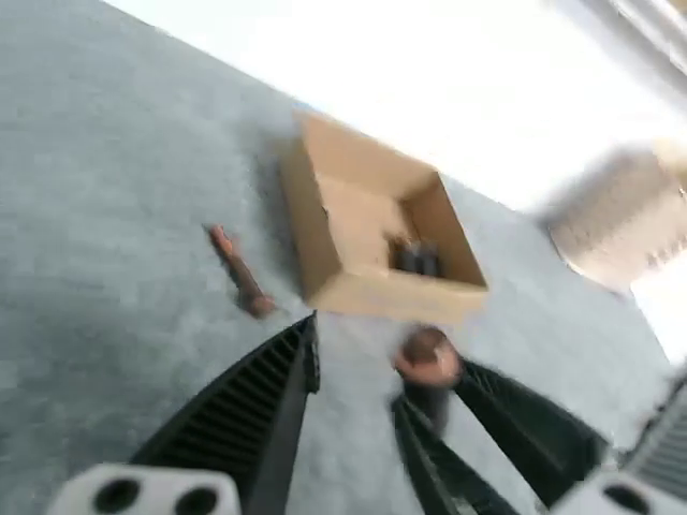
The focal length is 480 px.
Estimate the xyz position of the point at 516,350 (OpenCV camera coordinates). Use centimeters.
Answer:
(15.7, 8.2, 44.0)

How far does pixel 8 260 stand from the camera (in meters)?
0.24

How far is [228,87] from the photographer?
0.42 meters

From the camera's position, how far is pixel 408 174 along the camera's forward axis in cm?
46.6

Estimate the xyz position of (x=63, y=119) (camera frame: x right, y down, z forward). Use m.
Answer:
(-0.173, -0.086, 0.301)

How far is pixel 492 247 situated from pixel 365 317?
0.771 ft

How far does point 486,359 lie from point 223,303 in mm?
231

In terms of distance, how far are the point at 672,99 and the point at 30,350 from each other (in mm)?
691

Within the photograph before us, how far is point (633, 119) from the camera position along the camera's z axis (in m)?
0.60

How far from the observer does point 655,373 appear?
57.3 cm

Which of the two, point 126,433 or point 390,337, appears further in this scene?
point 390,337

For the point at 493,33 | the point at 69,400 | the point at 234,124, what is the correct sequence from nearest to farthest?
1. the point at 69,400
2. the point at 234,124
3. the point at 493,33

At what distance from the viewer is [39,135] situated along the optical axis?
0.933 ft

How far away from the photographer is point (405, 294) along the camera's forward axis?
348 mm

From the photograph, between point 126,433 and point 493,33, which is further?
point 493,33

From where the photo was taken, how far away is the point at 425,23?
0.47 metres

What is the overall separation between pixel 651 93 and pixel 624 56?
77mm

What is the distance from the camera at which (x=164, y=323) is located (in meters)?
0.26

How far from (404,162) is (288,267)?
0.18 meters

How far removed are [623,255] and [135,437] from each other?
63.3cm

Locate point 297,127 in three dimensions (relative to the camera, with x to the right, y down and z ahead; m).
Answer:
(-0.042, -0.122, 0.447)

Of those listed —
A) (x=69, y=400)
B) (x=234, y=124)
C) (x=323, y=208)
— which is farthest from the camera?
(x=234, y=124)

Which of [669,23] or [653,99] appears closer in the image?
[669,23]
